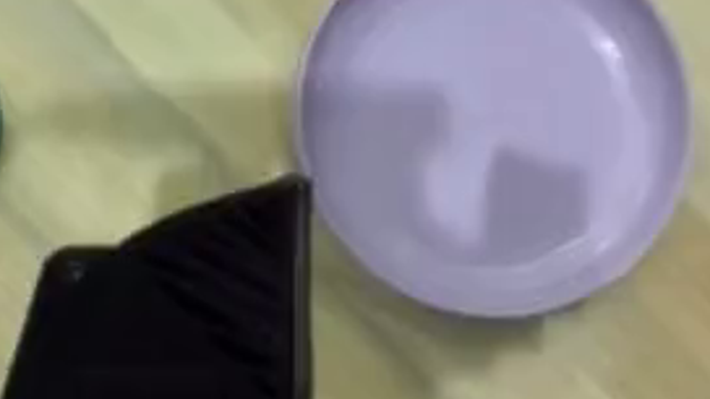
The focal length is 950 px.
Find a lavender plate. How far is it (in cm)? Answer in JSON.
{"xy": [489, 92], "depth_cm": 45.0}
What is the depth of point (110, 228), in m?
0.44
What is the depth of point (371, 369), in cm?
43.7
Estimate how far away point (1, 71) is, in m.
0.44
